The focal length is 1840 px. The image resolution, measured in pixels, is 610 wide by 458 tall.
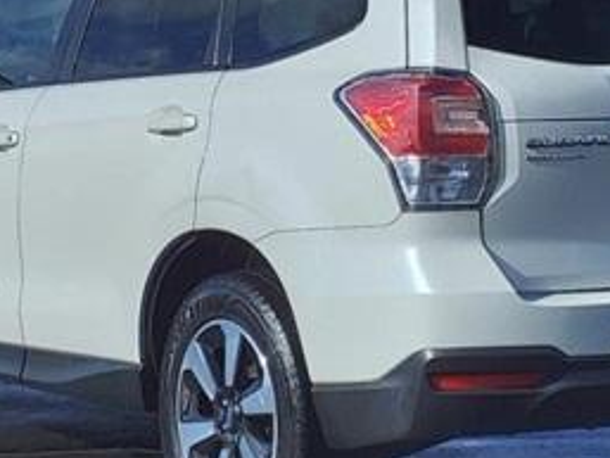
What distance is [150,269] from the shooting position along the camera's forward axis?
5477mm

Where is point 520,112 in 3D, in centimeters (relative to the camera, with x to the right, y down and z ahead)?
(56, -30, 474)

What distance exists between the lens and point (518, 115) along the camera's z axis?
4.73 m

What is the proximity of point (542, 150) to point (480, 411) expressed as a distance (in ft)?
2.25

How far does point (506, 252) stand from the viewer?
15.5 ft

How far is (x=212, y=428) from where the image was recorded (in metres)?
5.39

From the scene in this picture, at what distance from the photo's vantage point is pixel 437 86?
4719 millimetres

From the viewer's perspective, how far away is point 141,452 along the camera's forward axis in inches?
270

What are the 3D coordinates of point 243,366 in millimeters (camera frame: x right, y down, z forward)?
(-175, 391, 5279)

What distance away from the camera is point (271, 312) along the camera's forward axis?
5067 mm

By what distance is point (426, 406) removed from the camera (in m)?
4.70

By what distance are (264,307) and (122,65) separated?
113 centimetres

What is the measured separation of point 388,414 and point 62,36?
80.0 inches

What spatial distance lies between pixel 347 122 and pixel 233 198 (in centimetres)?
47

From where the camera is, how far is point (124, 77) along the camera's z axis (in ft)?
18.8

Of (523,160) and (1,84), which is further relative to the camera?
(1,84)

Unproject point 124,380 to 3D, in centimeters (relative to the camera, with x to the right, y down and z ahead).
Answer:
(-55, 46, 569)

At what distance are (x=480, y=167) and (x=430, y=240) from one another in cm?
23

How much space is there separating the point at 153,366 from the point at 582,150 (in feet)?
5.20

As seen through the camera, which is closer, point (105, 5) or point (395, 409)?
point (395, 409)

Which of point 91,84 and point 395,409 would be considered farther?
point 91,84
